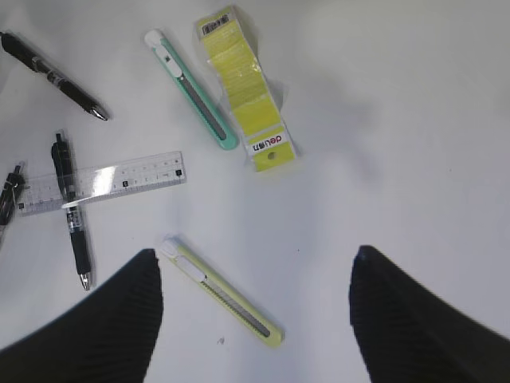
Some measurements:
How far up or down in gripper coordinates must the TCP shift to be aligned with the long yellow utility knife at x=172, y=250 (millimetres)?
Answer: 125 millimetres down
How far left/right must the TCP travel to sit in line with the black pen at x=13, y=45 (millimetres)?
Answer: 225 millimetres to the left
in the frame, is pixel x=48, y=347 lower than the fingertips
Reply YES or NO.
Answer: YES
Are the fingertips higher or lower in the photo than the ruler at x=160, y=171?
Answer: lower
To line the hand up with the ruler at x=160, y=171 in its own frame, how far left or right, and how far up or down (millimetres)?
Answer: 79 millimetres to the left; 69 millimetres down
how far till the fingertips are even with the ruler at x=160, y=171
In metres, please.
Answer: 0.227 metres
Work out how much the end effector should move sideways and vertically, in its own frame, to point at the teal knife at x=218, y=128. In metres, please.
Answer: 0.025 metres to the left; 0.029 metres down
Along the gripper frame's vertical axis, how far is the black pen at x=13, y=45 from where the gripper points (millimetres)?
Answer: 31 millimetres up
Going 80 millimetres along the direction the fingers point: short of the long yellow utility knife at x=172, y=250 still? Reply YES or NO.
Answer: YES
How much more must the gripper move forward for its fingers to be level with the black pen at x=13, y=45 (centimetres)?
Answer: 30.5 centimetres
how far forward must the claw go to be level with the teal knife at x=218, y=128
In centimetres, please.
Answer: 22.7 centimetres
